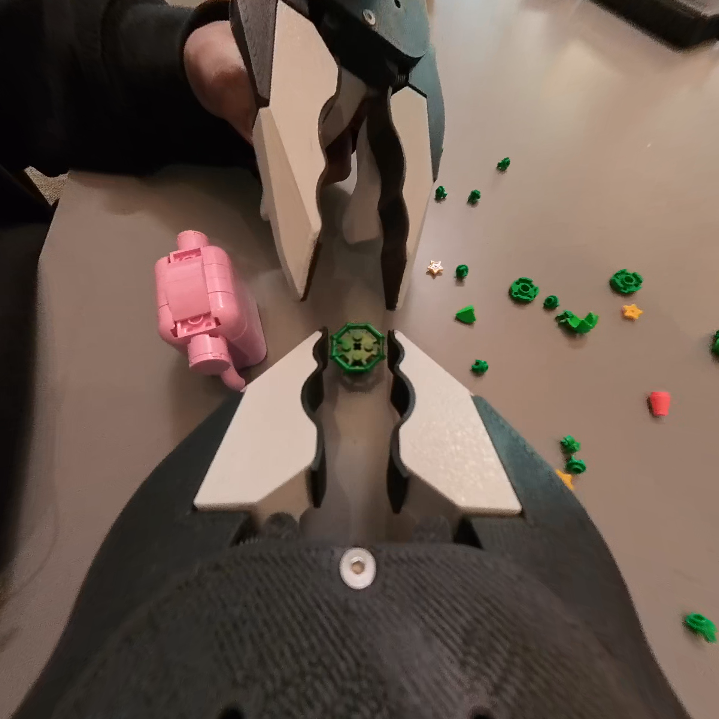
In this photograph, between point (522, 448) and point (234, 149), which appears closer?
point (522, 448)

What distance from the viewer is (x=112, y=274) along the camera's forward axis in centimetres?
19.9

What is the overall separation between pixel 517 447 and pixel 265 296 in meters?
0.16

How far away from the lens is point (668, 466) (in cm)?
14.7

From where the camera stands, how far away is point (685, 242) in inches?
7.76

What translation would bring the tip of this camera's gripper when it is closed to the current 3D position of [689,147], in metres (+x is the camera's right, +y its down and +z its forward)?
(0.252, -0.147, 0.077)

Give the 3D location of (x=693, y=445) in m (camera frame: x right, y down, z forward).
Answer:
(0.166, 0.043, 0.150)

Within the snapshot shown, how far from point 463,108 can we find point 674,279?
0.679 ft

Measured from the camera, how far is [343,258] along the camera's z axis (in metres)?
0.20

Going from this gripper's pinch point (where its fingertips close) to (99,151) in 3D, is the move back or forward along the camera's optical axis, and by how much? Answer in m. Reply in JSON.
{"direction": "forward", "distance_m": 0.071}

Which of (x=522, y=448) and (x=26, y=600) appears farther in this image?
(x=26, y=600)

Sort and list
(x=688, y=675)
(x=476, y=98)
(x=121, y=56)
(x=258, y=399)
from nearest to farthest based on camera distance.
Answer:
(x=258, y=399)
(x=688, y=675)
(x=121, y=56)
(x=476, y=98)

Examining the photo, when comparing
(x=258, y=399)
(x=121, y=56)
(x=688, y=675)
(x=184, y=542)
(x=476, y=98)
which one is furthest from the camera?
(x=476, y=98)

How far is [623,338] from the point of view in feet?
0.57

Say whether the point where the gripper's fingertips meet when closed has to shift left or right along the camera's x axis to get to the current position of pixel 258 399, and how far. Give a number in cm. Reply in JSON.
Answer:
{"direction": "left", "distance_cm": 3.0}

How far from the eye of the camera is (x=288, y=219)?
110 mm

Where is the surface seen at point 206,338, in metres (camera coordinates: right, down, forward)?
(-0.066, -0.009, 0.129)

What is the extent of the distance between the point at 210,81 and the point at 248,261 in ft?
0.30

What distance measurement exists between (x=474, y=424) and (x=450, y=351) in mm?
95

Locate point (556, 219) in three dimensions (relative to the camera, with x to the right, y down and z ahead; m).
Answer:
(0.135, -0.097, 0.208)

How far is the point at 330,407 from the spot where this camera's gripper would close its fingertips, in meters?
0.04

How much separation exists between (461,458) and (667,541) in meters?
0.14

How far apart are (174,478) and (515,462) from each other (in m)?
0.08

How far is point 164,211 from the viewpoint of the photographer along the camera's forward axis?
21.9 cm

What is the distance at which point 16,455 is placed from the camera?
0.16 meters

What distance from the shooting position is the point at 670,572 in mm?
130

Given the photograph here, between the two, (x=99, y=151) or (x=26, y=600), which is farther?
(x=99, y=151)
